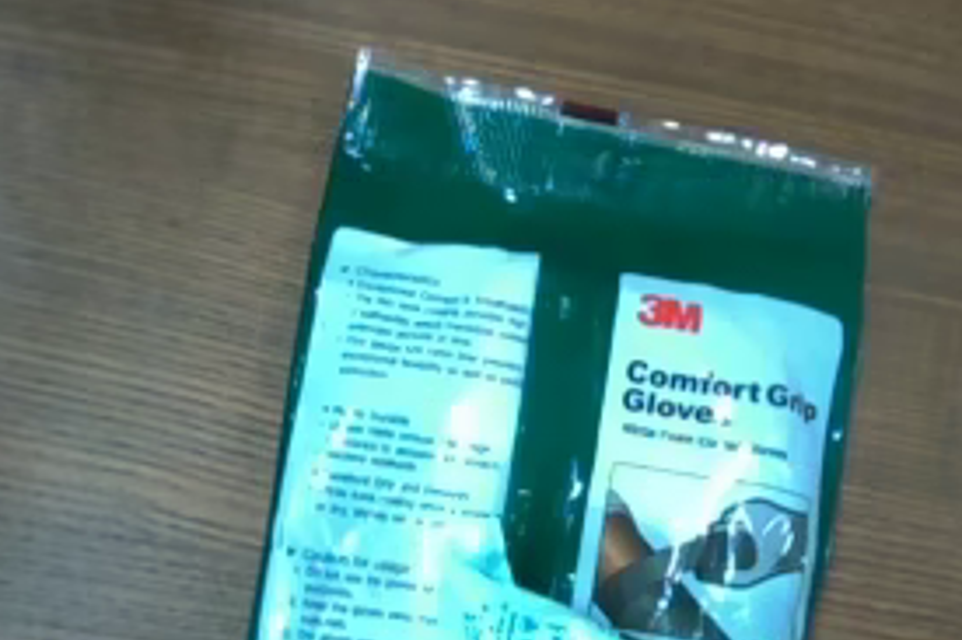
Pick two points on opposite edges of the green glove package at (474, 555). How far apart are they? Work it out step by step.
Real size ≈ 12.6 cm
Endpoints: (272, 522), (807, 611)
Apparent size = √((807 − 272)² + (611 − 522)²) = 542 px
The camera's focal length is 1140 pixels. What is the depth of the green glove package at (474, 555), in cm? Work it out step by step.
Depth = focal length × real size / apparent size = 1140 × 12.6 / 542 = 26.5 cm
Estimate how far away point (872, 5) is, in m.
0.315
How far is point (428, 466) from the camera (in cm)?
26.3
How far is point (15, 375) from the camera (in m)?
0.266
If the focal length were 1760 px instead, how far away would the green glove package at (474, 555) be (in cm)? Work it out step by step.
Depth = focal length × real size / apparent size = 1760 × 12.6 / 542 = 40.9 cm
